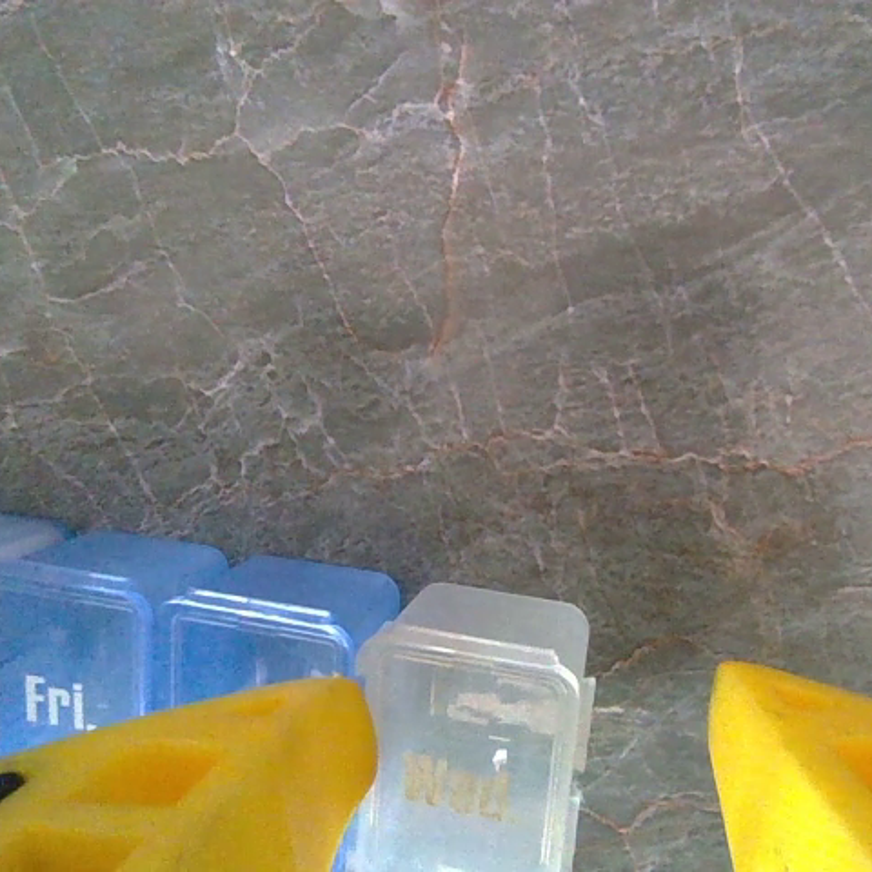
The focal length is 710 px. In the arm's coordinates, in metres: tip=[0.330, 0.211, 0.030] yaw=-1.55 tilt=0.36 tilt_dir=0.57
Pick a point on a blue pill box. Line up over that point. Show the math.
Blue pill box: pixel (282, 618)
Where the gripper would land: (527, 697)
Gap right in the picture ≈ -0.030 m
Gap up in the picture ≈ 0.012 m
Picture right, in the arm's axes = (cos(yaw), sin(yaw)) = (cos(-1.55), sin(-1.55)) = (0.021, -1.000)
Picture up, in the arm's axes = (-sin(yaw), cos(yaw)) = (1.000, 0.021)
Move = gap right · picture right + gap up · picture up = -0.030 · (0.021, -1.000) + 0.012 · (1.000, 0.021) = (0.011, 0.030) m
New position = tip + move = (0.330, 0.211) + (0.011, 0.030) = (0.341, 0.241) m
Distance to move = √(0.011² + 0.030²) = 0.032 m
Already lined up (within 0.02 m)? 0.032 ≥ 0.02, so no
